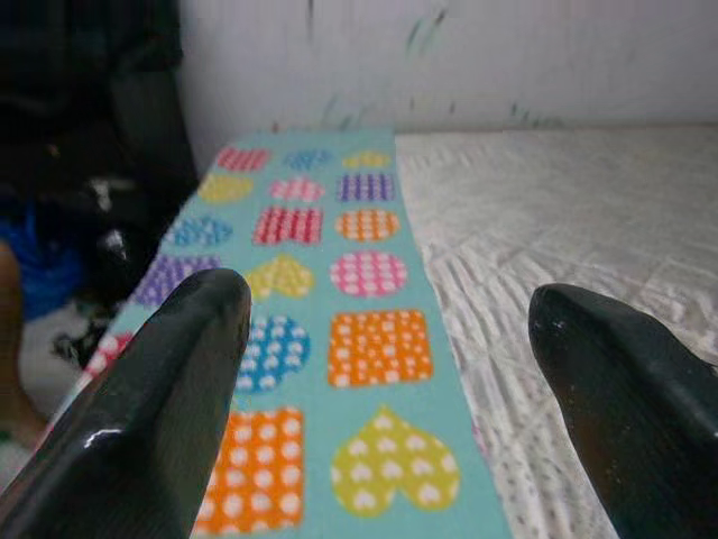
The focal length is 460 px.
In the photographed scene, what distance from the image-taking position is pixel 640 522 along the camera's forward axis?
0.223 ft

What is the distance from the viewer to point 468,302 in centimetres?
67.8

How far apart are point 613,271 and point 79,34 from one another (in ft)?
3.408

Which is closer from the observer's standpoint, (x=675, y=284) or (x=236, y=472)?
(x=236, y=472)

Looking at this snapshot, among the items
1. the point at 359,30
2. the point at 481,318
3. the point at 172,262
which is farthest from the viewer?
the point at 359,30

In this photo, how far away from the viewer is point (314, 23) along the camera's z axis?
118.8cm

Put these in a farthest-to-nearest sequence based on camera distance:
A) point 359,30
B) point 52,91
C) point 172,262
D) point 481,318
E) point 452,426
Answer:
point 359,30 → point 52,91 → point 172,262 → point 481,318 → point 452,426

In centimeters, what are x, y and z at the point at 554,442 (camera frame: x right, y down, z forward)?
(20.0, 18.1, 47.6)

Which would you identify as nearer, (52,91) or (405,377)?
(405,377)

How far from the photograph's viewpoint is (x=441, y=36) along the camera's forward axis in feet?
3.970

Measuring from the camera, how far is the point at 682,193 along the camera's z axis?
945 millimetres

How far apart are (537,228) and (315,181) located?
1.585ft

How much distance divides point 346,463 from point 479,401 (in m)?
0.169

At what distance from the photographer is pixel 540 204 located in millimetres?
924

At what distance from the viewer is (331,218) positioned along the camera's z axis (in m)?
0.896

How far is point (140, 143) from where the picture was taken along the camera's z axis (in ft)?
3.390

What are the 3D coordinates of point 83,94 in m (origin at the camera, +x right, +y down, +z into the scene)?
(-0.557, -0.347, 0.913)

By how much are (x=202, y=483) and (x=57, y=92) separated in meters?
1.078

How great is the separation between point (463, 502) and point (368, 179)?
29.61 inches

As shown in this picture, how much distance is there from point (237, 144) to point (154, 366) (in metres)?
1.246

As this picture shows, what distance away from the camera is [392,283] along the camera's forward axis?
71.8cm

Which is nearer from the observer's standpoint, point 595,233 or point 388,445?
point 388,445

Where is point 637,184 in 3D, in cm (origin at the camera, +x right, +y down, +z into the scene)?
(59.5, -18.2, 98.9)
